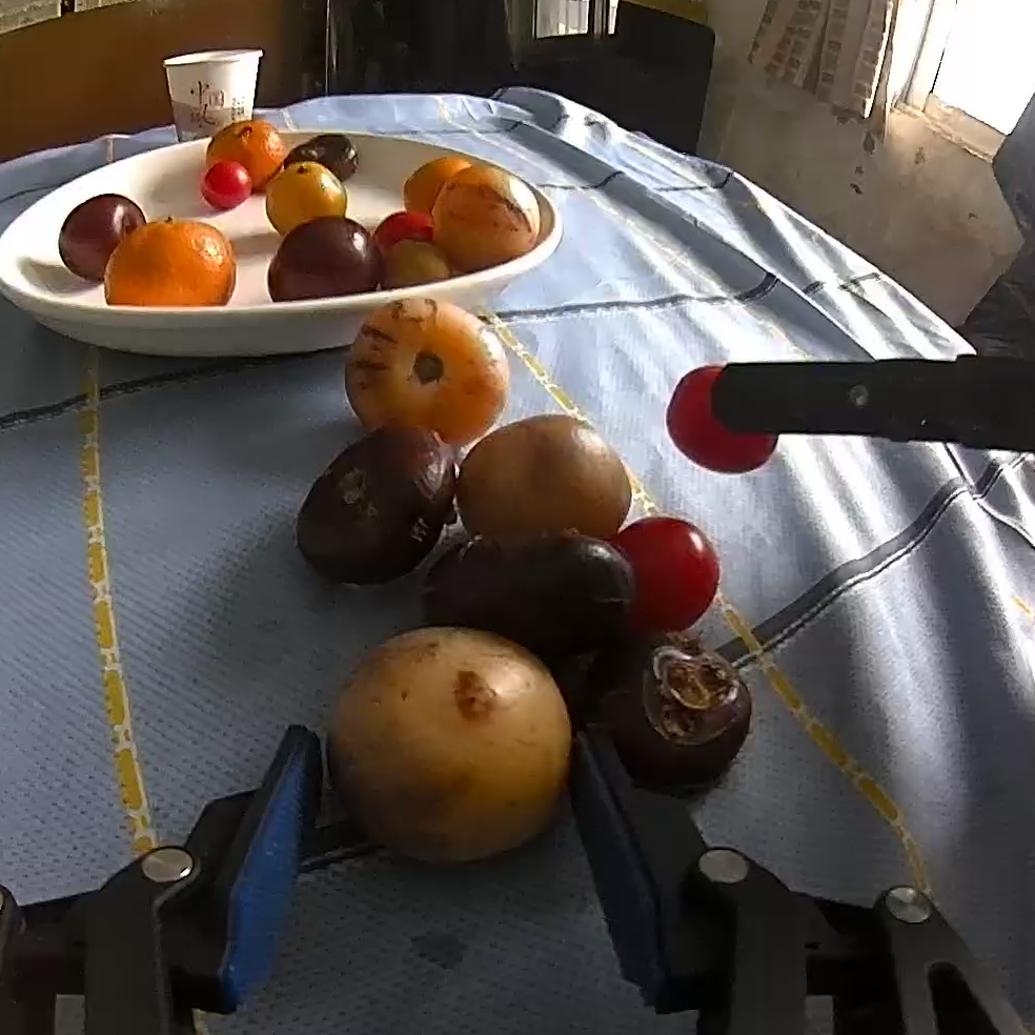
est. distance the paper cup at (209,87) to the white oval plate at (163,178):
118 millimeters.
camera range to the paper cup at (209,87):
331 millimeters.
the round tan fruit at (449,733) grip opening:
42 millimeters.
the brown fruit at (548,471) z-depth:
139 millimeters.
